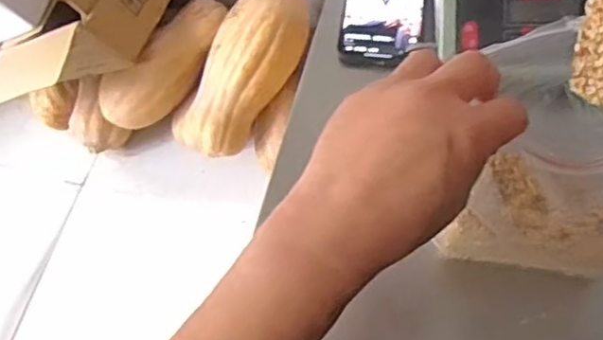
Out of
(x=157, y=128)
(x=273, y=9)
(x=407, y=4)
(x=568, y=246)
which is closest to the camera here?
(x=568, y=246)

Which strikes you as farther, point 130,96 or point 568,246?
point 130,96

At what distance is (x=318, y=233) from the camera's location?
0.840 ft

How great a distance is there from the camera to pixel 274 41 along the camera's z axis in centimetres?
122.9

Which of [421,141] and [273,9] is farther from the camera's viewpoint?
[273,9]

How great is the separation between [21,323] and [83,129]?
1.349 feet

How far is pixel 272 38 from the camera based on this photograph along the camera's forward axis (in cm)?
122.6

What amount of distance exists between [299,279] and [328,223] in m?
0.024

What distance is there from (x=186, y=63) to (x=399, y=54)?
0.791m

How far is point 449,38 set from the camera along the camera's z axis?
538mm

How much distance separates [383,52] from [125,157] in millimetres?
1027

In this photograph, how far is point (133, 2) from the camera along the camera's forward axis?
1.229m

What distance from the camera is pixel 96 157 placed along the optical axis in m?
1.478

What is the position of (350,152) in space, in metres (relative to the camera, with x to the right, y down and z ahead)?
(0.021, -0.008, 0.267)

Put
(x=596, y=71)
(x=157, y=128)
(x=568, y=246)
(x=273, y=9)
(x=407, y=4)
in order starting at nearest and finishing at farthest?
(x=596, y=71)
(x=568, y=246)
(x=407, y=4)
(x=273, y=9)
(x=157, y=128)

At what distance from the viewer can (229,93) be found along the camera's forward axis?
1.224 metres

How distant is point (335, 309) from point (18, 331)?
4.235 ft

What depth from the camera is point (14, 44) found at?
133.5cm

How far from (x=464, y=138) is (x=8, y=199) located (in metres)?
1.383

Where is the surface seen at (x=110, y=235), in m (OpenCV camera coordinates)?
(-0.414, 0.136, 1.450)

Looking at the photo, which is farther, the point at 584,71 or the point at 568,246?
the point at 568,246

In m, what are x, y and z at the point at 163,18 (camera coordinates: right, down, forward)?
(-0.277, -0.310, 1.284)

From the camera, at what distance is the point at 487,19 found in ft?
1.717
